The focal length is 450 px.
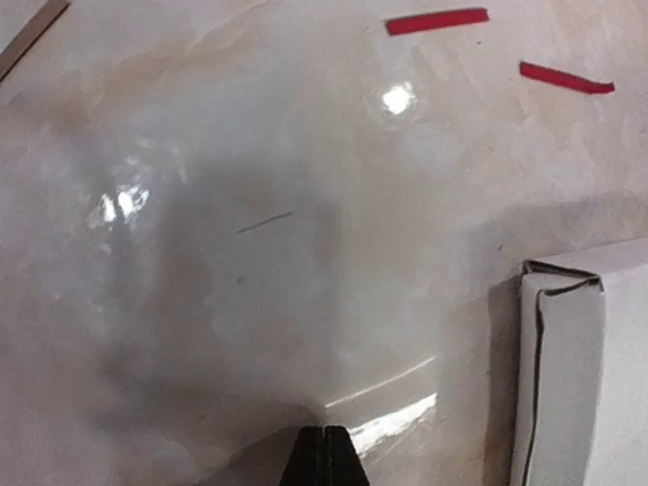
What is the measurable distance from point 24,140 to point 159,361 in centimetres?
5.6

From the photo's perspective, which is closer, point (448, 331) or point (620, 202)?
point (448, 331)

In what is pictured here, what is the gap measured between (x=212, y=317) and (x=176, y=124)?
0.042m

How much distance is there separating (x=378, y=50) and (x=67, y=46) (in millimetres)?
74

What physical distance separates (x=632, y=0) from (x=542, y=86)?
0.088 meters

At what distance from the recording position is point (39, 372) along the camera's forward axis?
8.1 cm

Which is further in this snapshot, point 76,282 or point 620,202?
point 620,202

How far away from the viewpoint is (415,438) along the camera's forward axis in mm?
108

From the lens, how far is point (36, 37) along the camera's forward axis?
0.255ft

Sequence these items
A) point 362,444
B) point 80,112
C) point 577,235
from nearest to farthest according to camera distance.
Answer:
point 80,112
point 362,444
point 577,235

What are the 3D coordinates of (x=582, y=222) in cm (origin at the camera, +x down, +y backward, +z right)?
(-0.6, -12.5, 8.2)

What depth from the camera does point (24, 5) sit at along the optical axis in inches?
3.01

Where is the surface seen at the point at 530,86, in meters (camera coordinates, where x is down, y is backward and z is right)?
(-0.046, -0.118, 0.062)

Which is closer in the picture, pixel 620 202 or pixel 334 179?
pixel 334 179

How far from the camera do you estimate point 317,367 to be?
0.327 feet

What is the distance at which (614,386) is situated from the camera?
3.67 inches

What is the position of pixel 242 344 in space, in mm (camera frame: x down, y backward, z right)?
(22, -94, -17)

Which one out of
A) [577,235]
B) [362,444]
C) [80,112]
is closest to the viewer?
[80,112]

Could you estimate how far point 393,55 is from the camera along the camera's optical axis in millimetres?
104

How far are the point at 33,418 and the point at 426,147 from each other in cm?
11.3

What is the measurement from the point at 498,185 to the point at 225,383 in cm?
8.5

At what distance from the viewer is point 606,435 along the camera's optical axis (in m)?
0.094

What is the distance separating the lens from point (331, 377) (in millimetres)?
101
